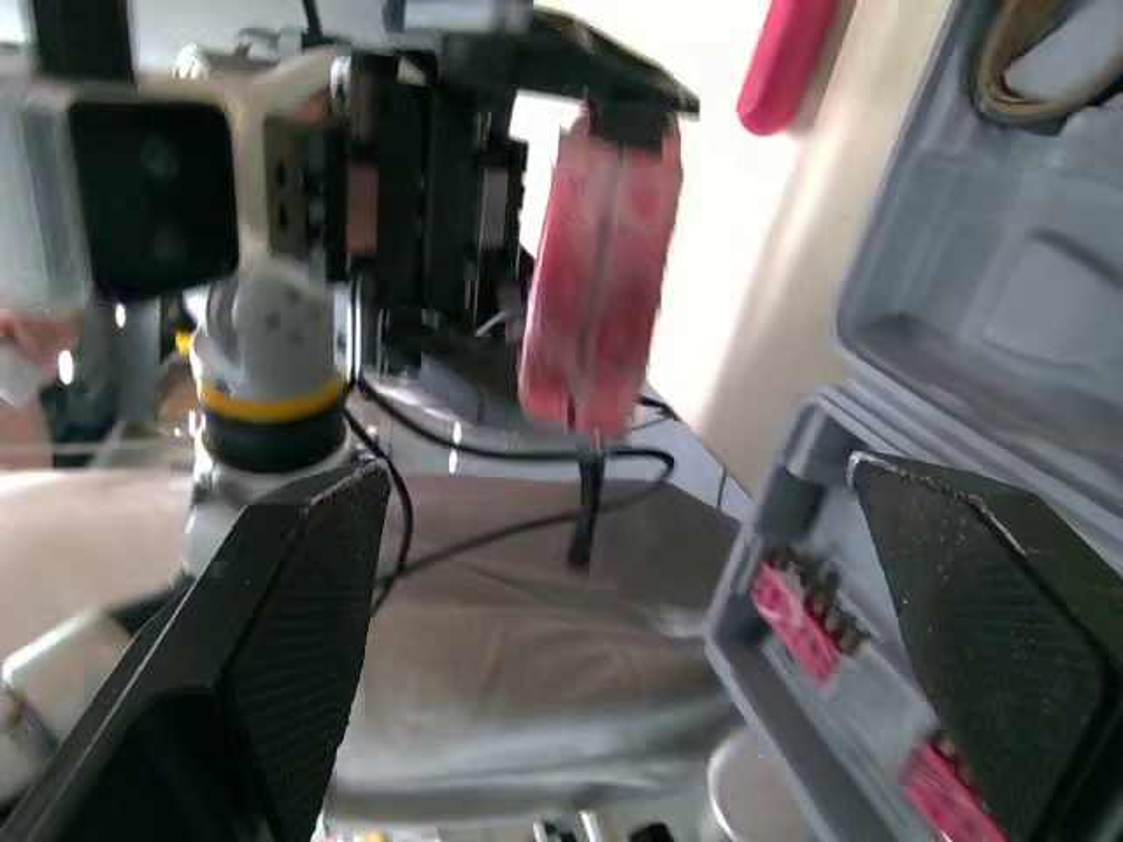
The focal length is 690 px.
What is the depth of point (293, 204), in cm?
15.9
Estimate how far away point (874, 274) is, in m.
0.207
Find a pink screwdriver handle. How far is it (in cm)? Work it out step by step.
Location: (792, 64)
Opposite edges: (753, 52), (814, 74)
Span in the image = √((814 − 753)² + (74 − 52)²) = 65 px
Real span ≈ 2.5 cm
Distance from the camera = focal length × real span / span in the image = 690 × 2.5 / 65 = 26.5 cm
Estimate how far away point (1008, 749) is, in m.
0.068
